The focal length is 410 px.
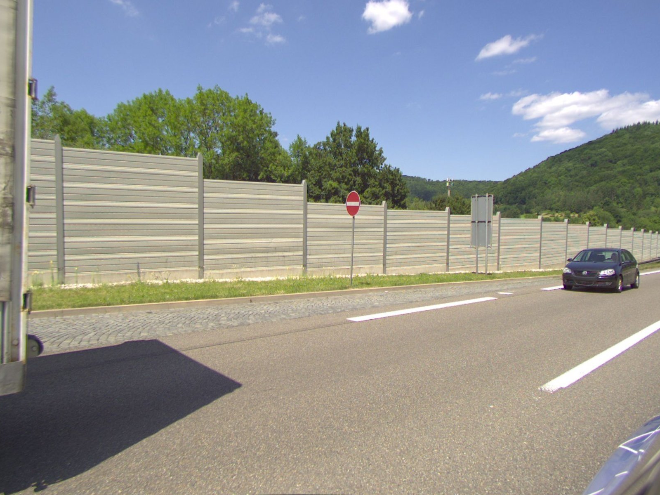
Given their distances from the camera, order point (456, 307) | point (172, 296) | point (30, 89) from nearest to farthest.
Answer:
point (30, 89) < point (172, 296) < point (456, 307)

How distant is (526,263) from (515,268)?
1.27 m

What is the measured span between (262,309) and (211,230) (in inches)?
217

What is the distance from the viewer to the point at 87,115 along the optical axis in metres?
2.49

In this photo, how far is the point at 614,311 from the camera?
957 cm

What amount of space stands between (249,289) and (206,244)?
340 centimetres

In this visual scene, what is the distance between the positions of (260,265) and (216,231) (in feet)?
6.55

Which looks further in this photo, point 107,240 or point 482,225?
point 482,225

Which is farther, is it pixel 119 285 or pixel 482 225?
pixel 482 225

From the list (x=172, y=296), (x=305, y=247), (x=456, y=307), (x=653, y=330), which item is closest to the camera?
(x=653, y=330)

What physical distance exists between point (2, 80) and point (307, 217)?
13.4 m

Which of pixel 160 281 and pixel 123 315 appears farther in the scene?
pixel 160 281

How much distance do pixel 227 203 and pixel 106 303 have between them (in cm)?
616

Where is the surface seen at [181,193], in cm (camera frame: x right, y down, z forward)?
(-478, -167, 1284)

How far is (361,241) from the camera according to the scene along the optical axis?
670 inches

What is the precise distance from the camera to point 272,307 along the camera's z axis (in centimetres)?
944

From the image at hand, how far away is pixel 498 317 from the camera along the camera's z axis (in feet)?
28.5

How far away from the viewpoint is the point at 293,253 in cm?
1527

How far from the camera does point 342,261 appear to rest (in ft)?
54.4

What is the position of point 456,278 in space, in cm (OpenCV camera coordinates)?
(484, 115, 1614)

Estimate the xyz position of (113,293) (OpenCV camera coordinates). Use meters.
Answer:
(-5.28, 1.09, 9.66)

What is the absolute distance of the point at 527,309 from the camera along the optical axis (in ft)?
32.3

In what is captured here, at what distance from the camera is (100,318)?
745 centimetres
